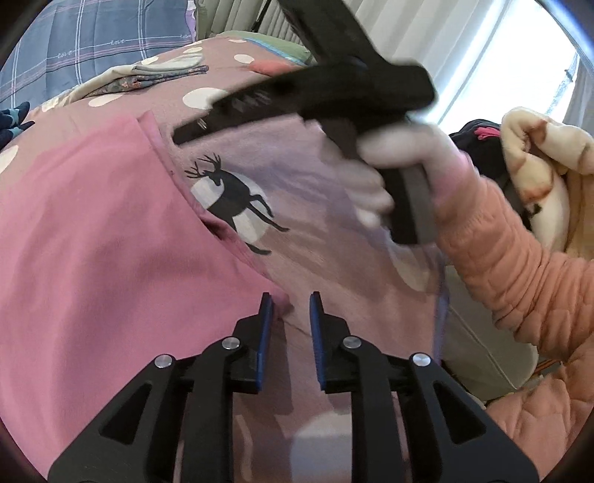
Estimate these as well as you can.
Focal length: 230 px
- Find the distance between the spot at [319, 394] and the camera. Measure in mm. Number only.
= 107
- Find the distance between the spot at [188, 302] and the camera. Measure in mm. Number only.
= 108
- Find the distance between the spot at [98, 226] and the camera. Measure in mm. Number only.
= 103
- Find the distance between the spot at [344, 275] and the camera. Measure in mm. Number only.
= 168
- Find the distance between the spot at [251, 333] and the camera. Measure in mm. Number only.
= 89
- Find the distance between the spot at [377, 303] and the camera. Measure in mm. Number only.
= 163
